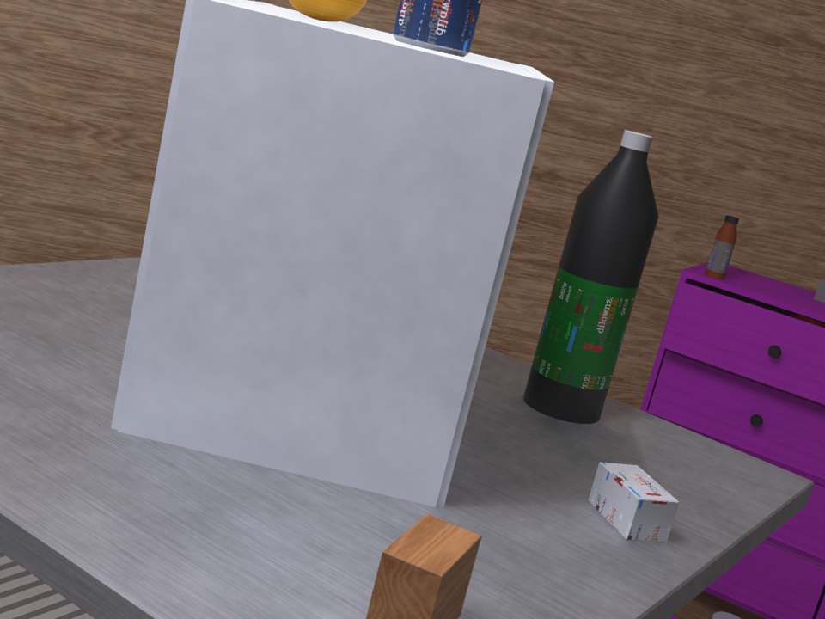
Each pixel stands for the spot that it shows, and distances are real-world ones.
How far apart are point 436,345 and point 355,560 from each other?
0.601 feet

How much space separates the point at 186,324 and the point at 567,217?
2.817 meters

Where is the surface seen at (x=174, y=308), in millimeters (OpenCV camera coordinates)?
(-189, -1, 896)

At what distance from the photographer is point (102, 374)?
1.037 meters

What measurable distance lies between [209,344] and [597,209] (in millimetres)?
462

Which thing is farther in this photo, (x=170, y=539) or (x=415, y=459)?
(x=415, y=459)

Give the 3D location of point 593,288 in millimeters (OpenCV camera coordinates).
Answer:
(189, -22, 1182)

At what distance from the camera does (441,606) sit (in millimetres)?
704

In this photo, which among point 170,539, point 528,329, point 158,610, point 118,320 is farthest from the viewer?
point 528,329

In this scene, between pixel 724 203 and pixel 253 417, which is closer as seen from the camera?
pixel 253 417

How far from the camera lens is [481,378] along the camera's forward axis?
129.5cm

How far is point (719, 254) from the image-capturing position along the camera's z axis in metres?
2.494

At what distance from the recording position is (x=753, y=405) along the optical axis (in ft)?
8.089

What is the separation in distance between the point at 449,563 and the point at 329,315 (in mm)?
260

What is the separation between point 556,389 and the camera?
1.213 metres

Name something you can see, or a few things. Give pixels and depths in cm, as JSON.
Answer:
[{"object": "block", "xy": [424, 573], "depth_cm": 68.5}]

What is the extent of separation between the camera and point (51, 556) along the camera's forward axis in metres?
0.732

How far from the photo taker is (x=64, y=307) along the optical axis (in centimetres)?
119.6
